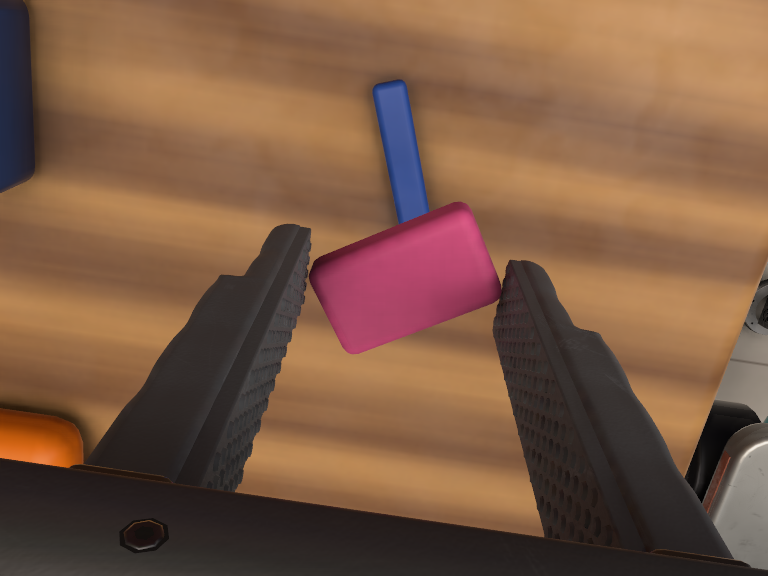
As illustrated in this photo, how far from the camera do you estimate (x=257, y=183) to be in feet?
0.97

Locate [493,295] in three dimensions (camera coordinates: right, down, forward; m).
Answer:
(0.031, 0.002, 0.195)

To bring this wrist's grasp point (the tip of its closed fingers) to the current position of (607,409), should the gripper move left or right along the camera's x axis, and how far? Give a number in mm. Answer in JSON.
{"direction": "right", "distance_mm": 35}

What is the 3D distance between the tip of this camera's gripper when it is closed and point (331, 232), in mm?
103

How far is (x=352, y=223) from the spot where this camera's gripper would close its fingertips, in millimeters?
100

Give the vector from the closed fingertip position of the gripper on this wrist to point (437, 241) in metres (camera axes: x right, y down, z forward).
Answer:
(0.009, -0.010, -0.019)

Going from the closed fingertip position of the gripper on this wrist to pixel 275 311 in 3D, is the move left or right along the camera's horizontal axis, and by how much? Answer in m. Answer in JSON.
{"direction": "left", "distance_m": 0.029}

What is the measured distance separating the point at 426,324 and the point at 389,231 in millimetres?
29

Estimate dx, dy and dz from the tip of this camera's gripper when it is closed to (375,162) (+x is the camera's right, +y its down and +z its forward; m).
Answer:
(-0.010, -0.050, 0.084)

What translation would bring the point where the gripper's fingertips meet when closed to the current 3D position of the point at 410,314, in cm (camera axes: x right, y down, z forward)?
(0.2, 1.0, -1.0)

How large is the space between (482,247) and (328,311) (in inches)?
1.86

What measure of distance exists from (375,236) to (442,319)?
3.0 cm

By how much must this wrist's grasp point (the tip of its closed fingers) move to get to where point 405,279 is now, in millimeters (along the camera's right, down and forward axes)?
(0, 0, -14)

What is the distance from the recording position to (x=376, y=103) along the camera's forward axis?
0.28m

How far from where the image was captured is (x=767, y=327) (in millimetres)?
1131

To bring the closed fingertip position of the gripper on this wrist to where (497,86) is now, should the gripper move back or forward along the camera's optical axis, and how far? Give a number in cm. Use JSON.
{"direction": "forward", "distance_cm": 7.1}

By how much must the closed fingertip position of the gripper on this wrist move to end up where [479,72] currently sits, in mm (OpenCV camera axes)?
(32, -84, 69)

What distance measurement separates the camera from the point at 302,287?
196 millimetres

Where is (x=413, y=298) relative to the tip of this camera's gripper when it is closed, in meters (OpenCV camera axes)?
(0.002, 0.005, -0.012)

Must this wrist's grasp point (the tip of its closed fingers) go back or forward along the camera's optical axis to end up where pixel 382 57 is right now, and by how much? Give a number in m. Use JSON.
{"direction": "forward", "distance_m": 0.068}
